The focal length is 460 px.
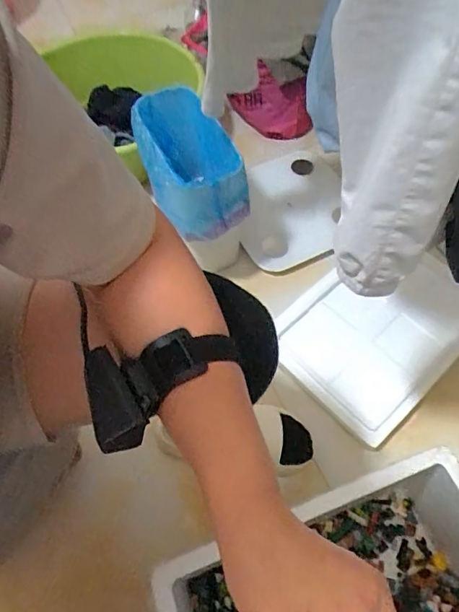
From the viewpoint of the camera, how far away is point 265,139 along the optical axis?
1.164m

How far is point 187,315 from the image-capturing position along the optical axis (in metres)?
0.324

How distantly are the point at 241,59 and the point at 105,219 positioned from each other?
74.9 centimetres

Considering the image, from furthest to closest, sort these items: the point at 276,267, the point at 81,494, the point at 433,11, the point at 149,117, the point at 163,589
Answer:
the point at 276,267, the point at 149,117, the point at 81,494, the point at 163,589, the point at 433,11

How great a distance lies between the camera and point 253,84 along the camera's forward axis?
965 millimetres

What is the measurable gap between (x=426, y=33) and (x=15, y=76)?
244mm

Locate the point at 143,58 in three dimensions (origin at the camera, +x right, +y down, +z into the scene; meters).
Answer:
(-0.229, -0.657, 1.226)

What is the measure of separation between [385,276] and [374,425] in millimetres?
457

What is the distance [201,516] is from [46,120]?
0.647 m

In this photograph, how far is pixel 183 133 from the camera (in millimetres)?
857

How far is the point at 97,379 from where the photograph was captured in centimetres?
32.8

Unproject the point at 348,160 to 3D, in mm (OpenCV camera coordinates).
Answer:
(105, -128, 407)

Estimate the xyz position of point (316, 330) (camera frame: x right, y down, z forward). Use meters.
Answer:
(0.171, 0.049, 0.908)

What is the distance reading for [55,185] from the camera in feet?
0.950

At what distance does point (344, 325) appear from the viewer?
913 millimetres

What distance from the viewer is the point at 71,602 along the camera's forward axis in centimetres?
69.3

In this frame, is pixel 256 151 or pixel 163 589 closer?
pixel 163 589

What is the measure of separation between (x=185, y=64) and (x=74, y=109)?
1.006m

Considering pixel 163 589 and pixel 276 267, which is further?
pixel 276 267

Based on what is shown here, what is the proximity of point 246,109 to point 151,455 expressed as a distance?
80.4 centimetres

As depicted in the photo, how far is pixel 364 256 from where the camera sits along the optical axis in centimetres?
41.3

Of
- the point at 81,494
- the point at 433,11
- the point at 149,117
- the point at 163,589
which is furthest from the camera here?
the point at 149,117

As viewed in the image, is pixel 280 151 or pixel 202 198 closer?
pixel 202 198
